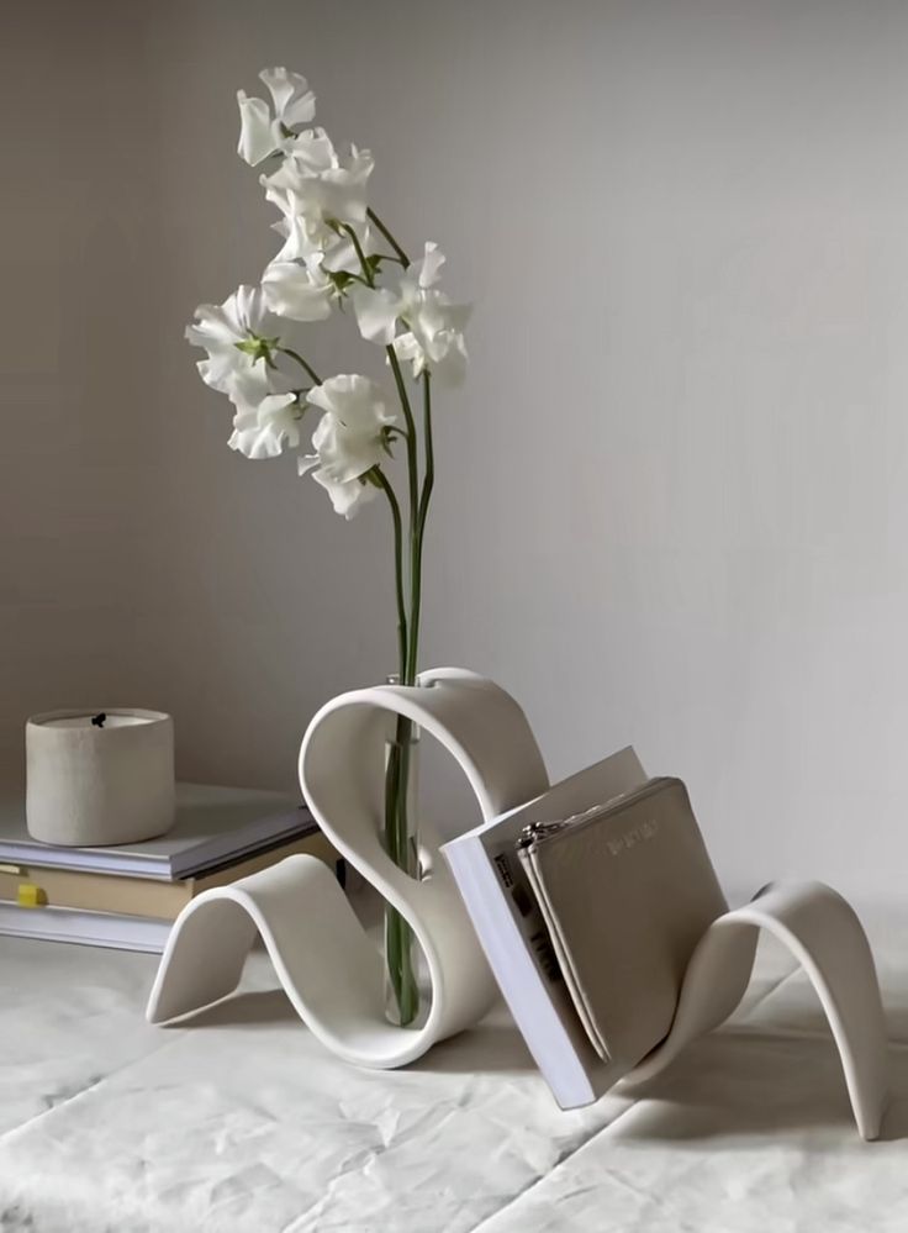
Width-wise, the leather pouch comes in at ten centimetres.
Of the leather pouch and the ceramic book holder, the one you would call bigger is the ceramic book holder.
End to end, the white sweet pea flower at pixel x=347, y=440 spans about seven centimetres.
The Euclidean distance from the leather pouch at pixel x=626, y=911 to the white book at pixel x=528, y=932 measures five centimetres.
